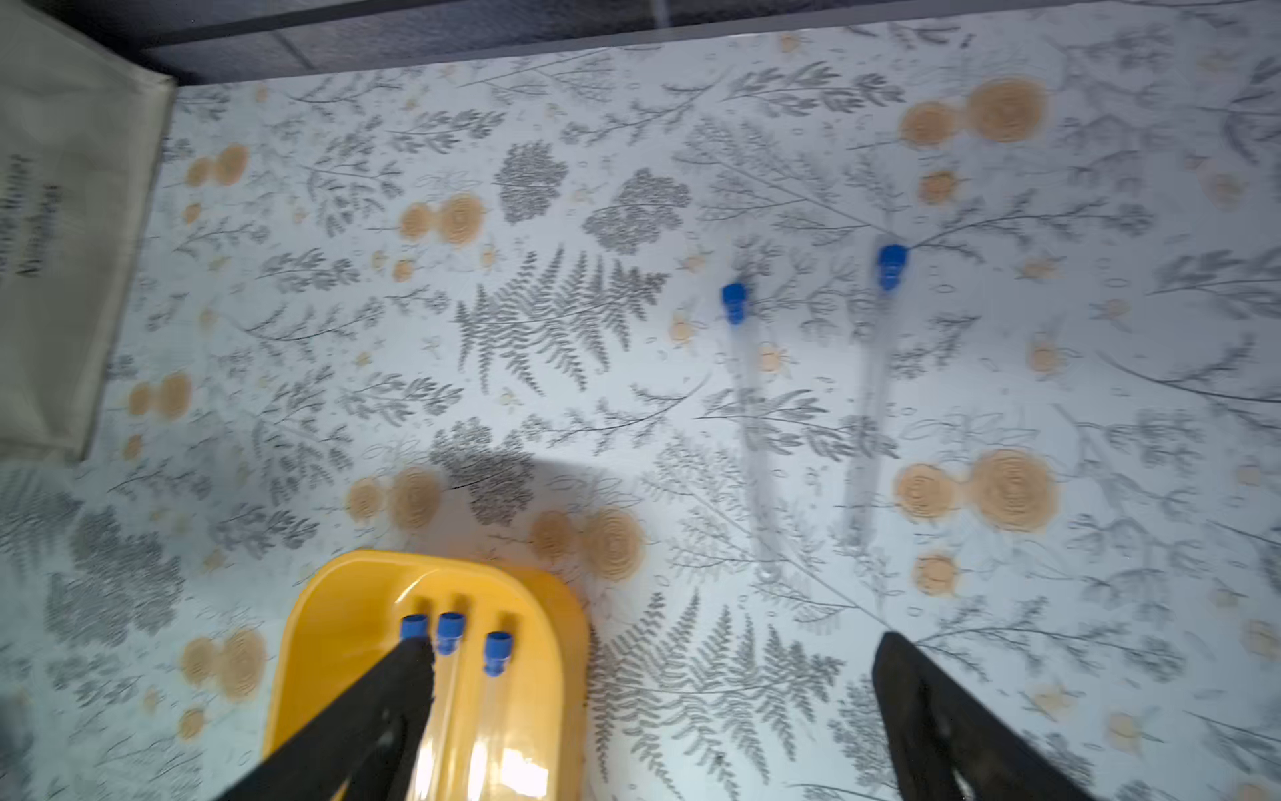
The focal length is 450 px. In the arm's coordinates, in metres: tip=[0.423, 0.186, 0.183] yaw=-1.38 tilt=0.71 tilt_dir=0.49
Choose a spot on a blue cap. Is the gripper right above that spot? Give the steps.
Blue cap: pixel (500, 641)
Spot straight below the gripper: (720, 565)
Gap right in the picture ≈ -0.127 m
Gap up in the picture ≈ -0.043 m
Picture right, in the arm's axes = (cos(yaw), sin(yaw)) = (cos(-1.38), sin(-1.38)) = (0.190, -0.982)
Picture up, in the arm's axes = (-sin(yaw), cos(yaw)) = (0.982, 0.190)
Move = gap right · picture right + gap up · picture up = -0.127 · (0.190, -0.982) + (-0.043) · (0.982, 0.190) = (-0.066, 0.117) m
Goal = tip + move = (0.423, 0.186) + (-0.066, 0.117) = (0.357, 0.303) m
Length of the move = √((-0.066)² + 0.117²) = 0.134 m
Lined up (within 0.02 m)? 0.134 ≥ 0.02, so no
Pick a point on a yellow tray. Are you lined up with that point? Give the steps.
Yellow tray: pixel (371, 588)
Spot straight below the gripper: (720, 565)
Gap right in the picture ≈ -0.207 m
Gap up in the picture ≈ -0.017 m
Picture right, in the arm's axes = (cos(yaw), sin(yaw)) = (cos(-1.38), sin(-1.38)) = (0.190, -0.982)
Picture up, in the arm's axes = (-sin(yaw), cos(yaw)) = (0.982, 0.190)
Move = gap right · picture right + gap up · picture up = -0.207 · (0.190, -0.982) + (-0.017) · (0.982, 0.190) = (-0.056, 0.200) m
Goal = tip + move = (0.423, 0.186) + (-0.056, 0.200) = (0.367, 0.386) m
Length of the move = √((-0.056)² + 0.200²) = 0.208 m
Lined up (within 0.02 m)? 0.208 ≥ 0.02, so no
